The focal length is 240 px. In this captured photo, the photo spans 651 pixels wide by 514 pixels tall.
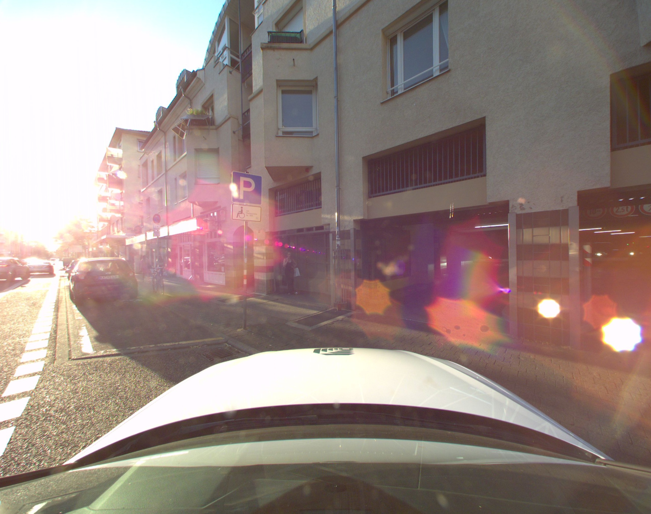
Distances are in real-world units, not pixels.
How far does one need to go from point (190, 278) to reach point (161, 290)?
17.5 ft

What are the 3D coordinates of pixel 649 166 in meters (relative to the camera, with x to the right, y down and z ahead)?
(4.19, -1.16, 3.20)

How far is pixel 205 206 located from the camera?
12389mm

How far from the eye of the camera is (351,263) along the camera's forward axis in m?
6.24

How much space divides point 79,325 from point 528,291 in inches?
365

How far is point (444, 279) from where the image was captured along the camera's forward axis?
10881mm

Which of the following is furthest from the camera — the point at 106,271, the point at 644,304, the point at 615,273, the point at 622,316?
the point at 615,273

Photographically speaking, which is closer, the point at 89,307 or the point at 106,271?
the point at 89,307

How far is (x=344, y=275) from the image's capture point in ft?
21.0

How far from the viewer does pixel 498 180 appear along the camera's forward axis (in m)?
4.18

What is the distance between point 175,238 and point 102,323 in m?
12.1

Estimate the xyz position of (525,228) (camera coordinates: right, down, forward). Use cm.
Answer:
(316, -43, 394)

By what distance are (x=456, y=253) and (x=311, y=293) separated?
8707 millimetres

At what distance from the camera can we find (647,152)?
10.6ft

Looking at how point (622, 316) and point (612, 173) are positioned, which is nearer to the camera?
point (612, 173)

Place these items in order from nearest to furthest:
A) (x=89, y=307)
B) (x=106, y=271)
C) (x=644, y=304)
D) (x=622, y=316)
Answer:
(x=622, y=316)
(x=644, y=304)
(x=89, y=307)
(x=106, y=271)

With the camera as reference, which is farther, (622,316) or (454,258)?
(454,258)

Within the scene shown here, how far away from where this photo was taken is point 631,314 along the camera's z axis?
5066 mm

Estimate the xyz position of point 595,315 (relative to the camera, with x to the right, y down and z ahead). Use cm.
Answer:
(552, 123, 506)

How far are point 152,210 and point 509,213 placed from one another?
23612 millimetres

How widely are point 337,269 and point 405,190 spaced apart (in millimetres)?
2507

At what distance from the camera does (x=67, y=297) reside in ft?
31.8

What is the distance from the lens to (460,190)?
4714 millimetres
